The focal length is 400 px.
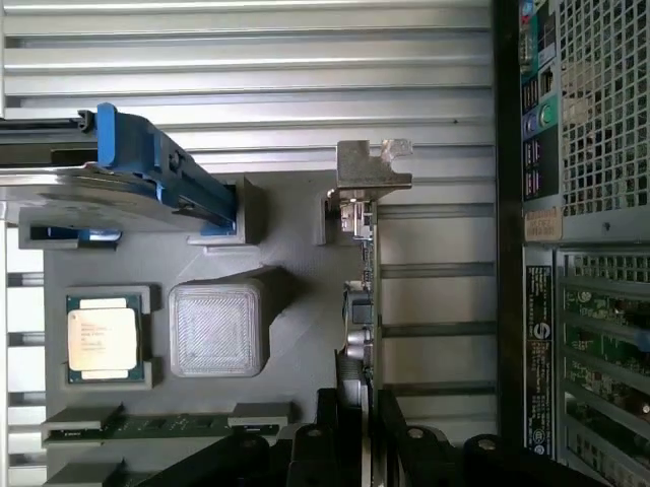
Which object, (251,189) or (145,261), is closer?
(251,189)

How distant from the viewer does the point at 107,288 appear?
0.815 feet

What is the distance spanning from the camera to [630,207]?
0.159m

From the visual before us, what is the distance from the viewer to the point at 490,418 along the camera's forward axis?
26.4 cm

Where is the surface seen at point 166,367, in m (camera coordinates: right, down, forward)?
(-0.102, 0.077, 0.257)

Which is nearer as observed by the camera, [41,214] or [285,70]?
[41,214]

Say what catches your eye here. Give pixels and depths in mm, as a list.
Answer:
- gpu (364,304): 148 mm

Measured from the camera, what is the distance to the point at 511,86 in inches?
9.70

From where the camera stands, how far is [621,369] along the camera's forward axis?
0.193 m

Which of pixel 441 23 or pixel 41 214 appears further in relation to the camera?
pixel 441 23

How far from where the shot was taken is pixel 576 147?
0.194 m

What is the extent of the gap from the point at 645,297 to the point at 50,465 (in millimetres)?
351

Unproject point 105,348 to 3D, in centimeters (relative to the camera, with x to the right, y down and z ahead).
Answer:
(-13.4, 6.1, 24.2)

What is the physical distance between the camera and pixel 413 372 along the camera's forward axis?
266 mm

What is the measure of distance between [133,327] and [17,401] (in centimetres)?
10.6

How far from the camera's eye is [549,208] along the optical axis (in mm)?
217

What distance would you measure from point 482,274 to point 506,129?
0.308 ft

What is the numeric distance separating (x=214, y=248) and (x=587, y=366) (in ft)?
0.766
